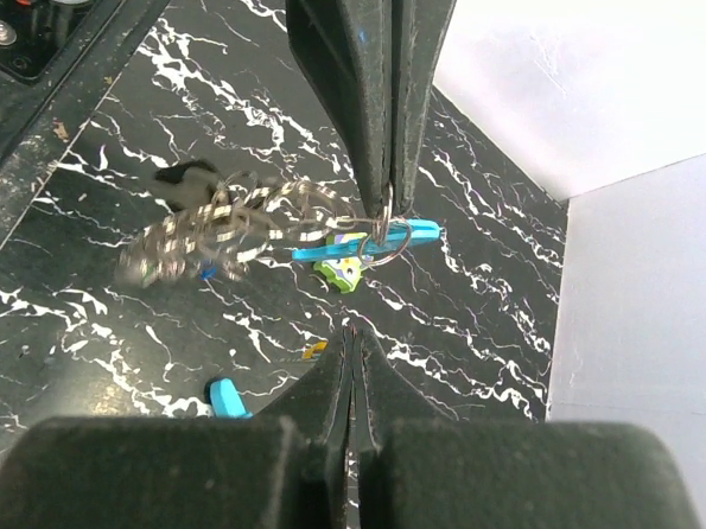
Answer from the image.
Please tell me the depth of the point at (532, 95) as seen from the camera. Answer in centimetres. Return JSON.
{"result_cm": 71.9}

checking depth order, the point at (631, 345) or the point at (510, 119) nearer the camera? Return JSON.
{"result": "point at (631, 345)"}

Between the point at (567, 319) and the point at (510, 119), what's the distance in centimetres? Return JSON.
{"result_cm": 34.6}

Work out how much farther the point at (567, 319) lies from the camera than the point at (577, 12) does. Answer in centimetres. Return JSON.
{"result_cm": 17.3}

